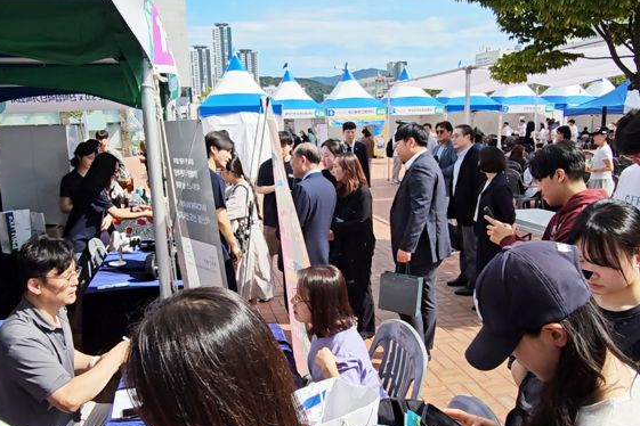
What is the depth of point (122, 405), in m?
2.50
